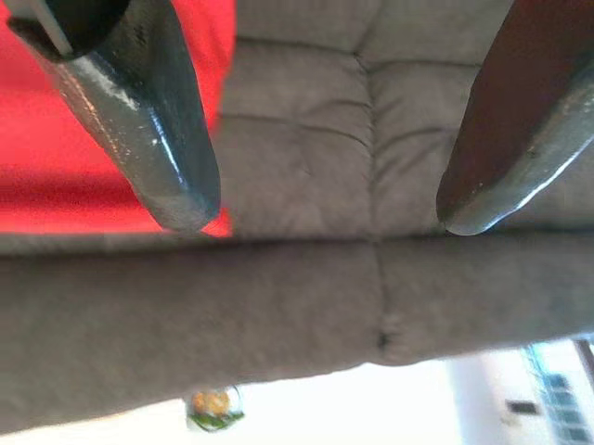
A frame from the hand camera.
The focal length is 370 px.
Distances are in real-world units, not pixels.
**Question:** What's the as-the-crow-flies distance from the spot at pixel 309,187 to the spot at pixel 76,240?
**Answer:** I get 34cm.

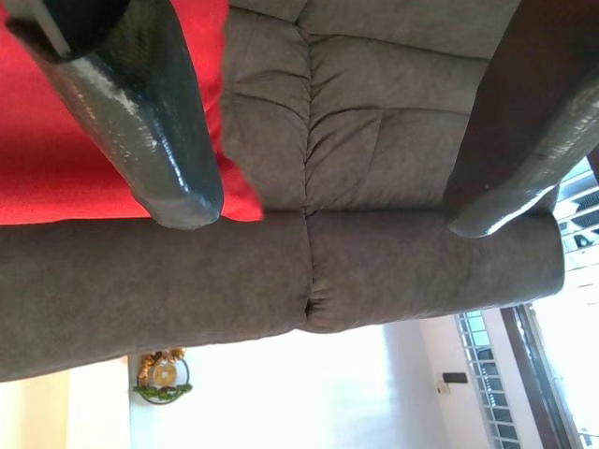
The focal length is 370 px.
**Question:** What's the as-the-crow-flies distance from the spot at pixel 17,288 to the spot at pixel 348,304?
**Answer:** I get 48cm.

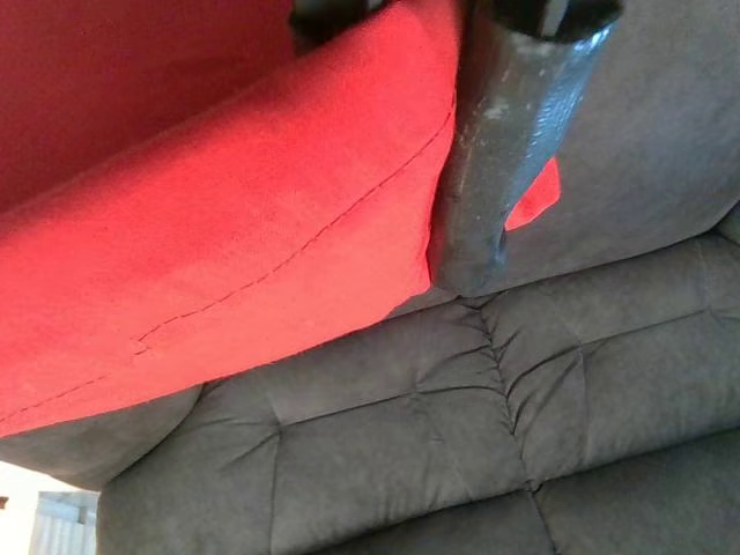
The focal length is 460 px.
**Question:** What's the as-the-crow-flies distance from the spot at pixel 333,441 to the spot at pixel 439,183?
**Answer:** I get 72cm.

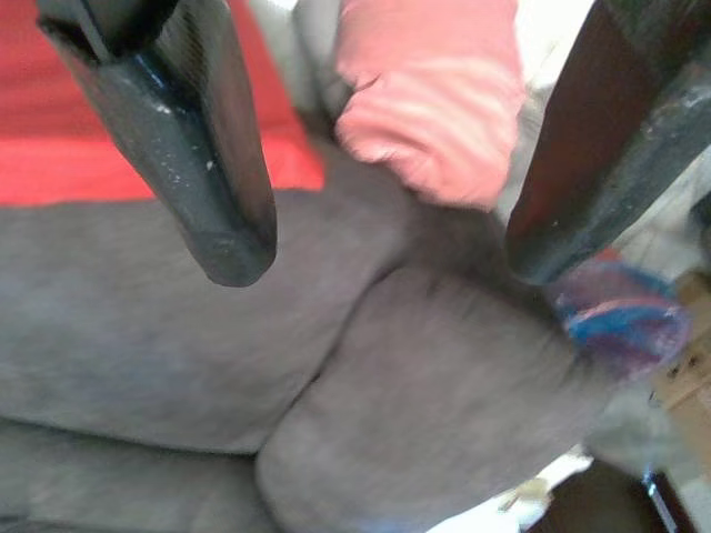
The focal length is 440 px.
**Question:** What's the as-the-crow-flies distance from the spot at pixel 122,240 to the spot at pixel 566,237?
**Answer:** I get 45cm.

